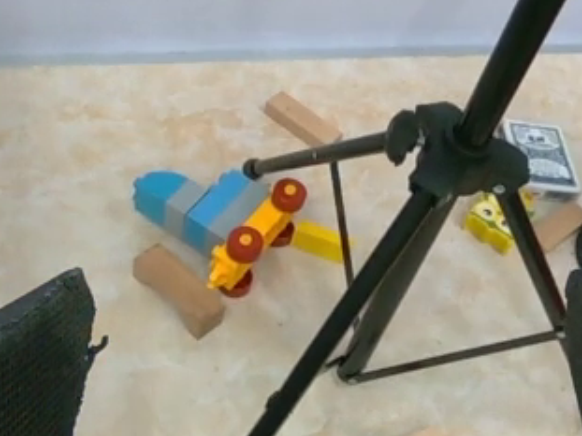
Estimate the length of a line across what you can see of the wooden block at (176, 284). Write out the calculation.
Real size ≈ 7.9 cm
Edge pixels: (145, 252), (216, 324)
Size in pixels = √((216 - 145)² + (324 - 252)²) = 101 px
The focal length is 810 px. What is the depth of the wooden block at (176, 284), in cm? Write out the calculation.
Depth = focal length · real size / size in pixels = 810 · 7.9 / 101 = 63.4 cm
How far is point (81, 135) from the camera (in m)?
0.711
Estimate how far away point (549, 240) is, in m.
0.743
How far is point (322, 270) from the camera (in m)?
0.675
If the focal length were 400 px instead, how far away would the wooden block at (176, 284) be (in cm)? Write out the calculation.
Depth = focal length · real size / size in pixels = 400 · 7.9 / 101 = 31.3 cm
